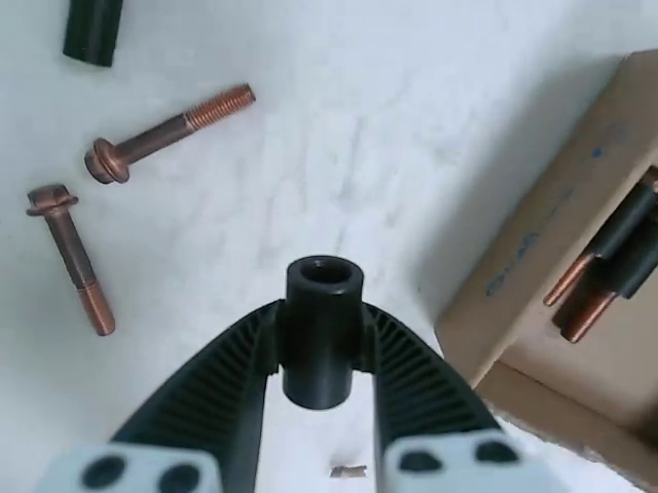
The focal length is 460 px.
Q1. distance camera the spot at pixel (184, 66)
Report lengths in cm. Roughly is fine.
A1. 19 cm

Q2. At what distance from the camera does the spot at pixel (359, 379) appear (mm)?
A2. 238 mm

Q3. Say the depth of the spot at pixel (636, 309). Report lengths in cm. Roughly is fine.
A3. 23 cm

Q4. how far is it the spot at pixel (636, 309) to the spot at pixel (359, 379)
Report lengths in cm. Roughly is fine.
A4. 14 cm

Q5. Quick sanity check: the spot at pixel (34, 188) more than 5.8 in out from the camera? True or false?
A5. true

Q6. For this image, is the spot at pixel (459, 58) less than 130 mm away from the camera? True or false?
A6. false

